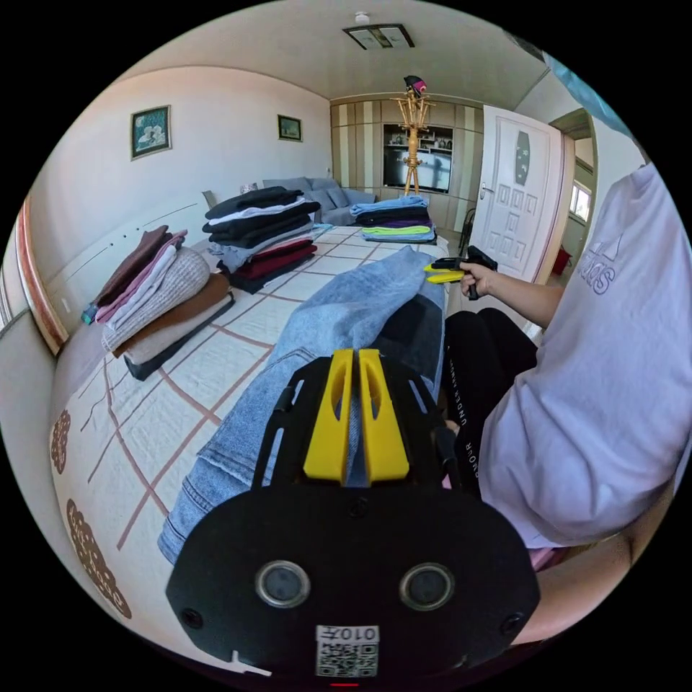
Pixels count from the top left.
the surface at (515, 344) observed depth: 48.7 cm
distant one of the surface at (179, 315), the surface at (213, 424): the surface at (179, 315)
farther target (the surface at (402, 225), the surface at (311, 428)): the surface at (402, 225)
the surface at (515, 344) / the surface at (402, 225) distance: 88.3 cm
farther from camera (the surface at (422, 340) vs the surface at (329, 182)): the surface at (329, 182)
